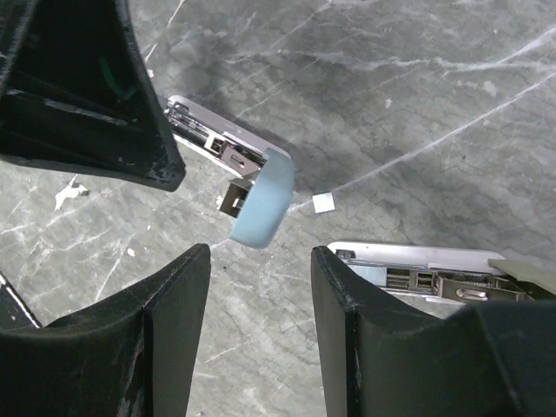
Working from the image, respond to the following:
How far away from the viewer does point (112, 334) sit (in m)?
0.06

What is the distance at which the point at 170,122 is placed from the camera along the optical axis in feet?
0.85

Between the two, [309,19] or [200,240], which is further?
[200,240]

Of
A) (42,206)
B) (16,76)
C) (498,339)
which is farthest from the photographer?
(42,206)

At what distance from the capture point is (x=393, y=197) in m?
0.23

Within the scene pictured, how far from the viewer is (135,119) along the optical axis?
0.14 meters

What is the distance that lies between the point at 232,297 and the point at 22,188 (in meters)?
0.23

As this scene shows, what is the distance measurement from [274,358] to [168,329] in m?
0.20

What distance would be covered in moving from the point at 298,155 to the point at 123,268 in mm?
177

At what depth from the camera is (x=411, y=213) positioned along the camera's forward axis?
229 mm

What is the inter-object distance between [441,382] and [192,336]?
91mm

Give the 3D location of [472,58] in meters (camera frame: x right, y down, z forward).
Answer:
(0.108, -0.084, 0.209)

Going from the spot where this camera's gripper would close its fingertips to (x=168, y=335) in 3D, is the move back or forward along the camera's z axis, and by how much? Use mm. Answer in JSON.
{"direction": "back", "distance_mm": 57}

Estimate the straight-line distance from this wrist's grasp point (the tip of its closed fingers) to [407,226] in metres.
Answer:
0.12

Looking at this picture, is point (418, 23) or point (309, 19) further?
point (309, 19)

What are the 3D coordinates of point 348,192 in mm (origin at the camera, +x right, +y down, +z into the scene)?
(45, -10, 241)

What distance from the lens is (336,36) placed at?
9.20 inches

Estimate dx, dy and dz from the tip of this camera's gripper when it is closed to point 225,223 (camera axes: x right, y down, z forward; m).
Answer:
(-0.031, -0.007, 0.126)

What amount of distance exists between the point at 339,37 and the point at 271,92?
0.179 feet

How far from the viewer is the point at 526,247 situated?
21.0 cm

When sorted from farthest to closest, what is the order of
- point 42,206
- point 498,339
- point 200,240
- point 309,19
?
point 42,206, point 200,240, point 309,19, point 498,339

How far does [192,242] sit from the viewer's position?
0.29 meters

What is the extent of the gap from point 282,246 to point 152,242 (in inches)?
4.35

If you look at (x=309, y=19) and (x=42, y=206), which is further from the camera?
(x=42, y=206)

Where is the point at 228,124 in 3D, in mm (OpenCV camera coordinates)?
(-34, -56, 253)

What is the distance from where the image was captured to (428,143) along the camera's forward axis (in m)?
0.22

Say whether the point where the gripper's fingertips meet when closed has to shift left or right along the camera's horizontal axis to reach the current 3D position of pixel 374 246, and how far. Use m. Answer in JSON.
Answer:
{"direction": "right", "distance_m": 0.066}
